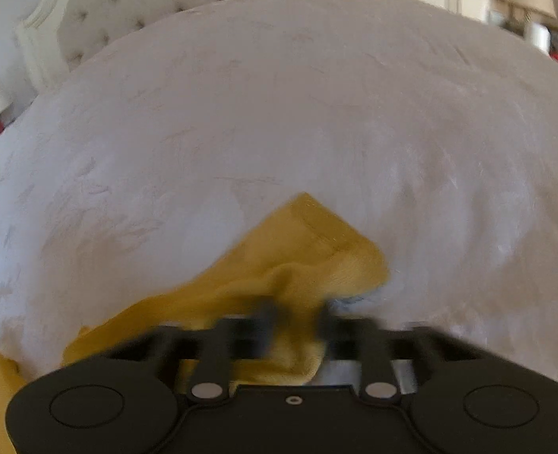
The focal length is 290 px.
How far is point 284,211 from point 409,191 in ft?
0.249

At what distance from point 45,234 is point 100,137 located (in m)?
0.168

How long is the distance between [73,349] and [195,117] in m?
0.249

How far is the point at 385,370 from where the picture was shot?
0.061 metres

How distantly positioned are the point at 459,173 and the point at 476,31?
436 mm

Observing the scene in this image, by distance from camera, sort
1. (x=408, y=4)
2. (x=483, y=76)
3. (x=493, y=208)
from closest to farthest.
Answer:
(x=493, y=208) → (x=483, y=76) → (x=408, y=4)

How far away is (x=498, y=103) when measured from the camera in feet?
0.686

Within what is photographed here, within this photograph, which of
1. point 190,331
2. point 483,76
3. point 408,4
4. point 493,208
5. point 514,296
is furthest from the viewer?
point 408,4

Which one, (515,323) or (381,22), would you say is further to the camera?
(381,22)

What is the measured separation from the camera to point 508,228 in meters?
0.131

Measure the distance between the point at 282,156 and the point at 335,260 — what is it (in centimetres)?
10.7

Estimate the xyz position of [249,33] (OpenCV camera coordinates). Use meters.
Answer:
(-0.056, -0.336, 0.427)

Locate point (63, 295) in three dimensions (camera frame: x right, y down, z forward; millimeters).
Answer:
(-162, 49, 171)

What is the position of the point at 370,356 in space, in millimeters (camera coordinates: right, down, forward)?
(23, 33, 68)

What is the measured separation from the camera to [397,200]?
0.161 m

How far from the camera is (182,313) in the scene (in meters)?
0.119

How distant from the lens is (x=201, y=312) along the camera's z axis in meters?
0.118

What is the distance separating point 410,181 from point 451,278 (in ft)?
0.229

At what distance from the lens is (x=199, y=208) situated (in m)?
0.191

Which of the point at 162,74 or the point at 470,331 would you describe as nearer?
the point at 470,331

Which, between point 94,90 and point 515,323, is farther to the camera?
point 94,90

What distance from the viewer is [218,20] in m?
0.504

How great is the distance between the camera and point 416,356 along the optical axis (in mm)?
69
